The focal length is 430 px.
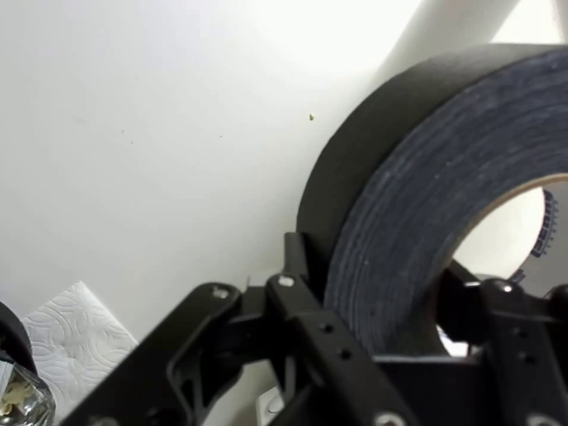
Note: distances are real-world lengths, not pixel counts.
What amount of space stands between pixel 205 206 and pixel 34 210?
0.478ft

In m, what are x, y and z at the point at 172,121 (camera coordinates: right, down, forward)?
(-0.095, -0.078, 0.368)

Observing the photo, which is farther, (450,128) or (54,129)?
(54,129)

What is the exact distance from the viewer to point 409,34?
374mm

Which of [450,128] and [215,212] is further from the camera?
[215,212]

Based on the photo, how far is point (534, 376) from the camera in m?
0.081

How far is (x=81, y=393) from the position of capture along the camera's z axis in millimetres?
426

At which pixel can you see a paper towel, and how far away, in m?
(78, 349), 0.414 m

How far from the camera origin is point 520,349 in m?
0.090

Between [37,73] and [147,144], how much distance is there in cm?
9.8

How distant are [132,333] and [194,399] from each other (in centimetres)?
35.3

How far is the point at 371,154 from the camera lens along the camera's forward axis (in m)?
0.123

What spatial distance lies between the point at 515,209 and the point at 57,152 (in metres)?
0.432

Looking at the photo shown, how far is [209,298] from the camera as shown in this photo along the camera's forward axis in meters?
0.114

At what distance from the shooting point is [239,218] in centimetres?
40.1

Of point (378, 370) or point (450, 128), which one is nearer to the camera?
point (378, 370)

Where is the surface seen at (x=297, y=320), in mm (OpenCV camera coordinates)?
(3, 25, 99)

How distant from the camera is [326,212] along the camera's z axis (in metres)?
0.138
